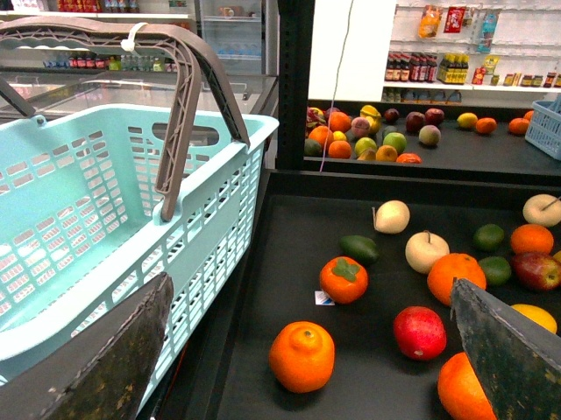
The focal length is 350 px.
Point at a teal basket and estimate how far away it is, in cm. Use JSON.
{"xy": [86, 238], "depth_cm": 48.7}
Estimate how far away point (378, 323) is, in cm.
59.2
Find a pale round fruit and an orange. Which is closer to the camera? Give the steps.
Pale round fruit: pixel (392, 216), depth ≈ 80.7 cm
Orange: pixel (302, 349), depth ≈ 45.7 cm
Compare the depths: 45.7 < 80.7
Answer: orange
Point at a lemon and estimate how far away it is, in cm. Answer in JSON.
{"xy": [544, 317], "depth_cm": 56.1}
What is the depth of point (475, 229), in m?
0.852
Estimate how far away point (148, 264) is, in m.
0.255
